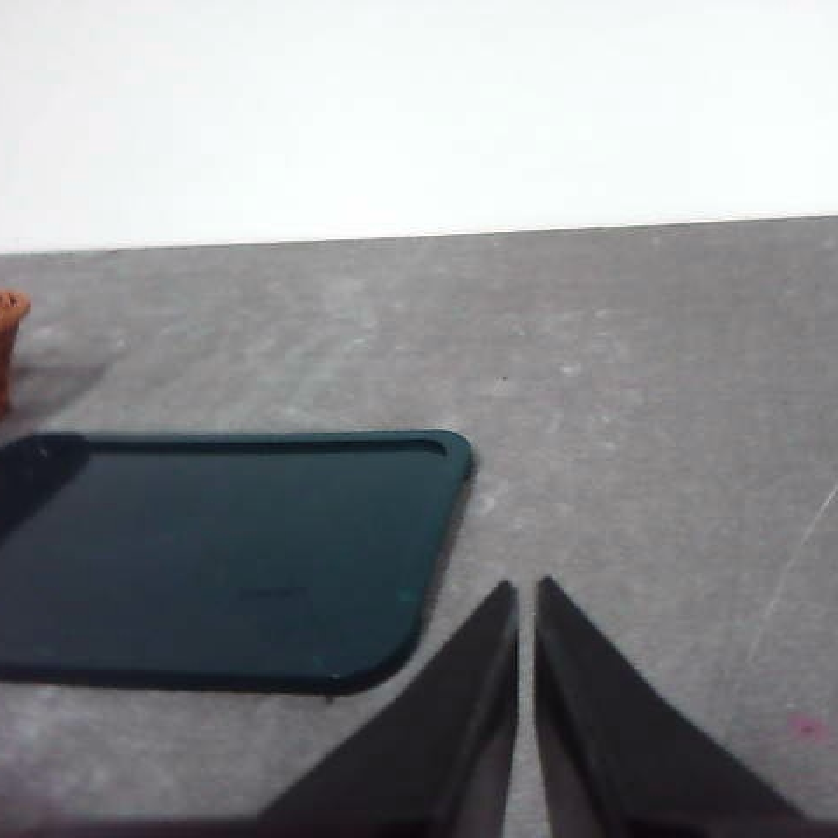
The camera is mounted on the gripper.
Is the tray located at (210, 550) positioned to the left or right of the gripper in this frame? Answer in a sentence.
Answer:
To bring the tool in line with the tray located at (210, 550), nudge it left.
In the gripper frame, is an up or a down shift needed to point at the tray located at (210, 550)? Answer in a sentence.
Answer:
In the gripper frame, the vertical direction toward the tray located at (210, 550) is down.
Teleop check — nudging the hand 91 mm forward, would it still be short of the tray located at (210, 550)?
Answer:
yes
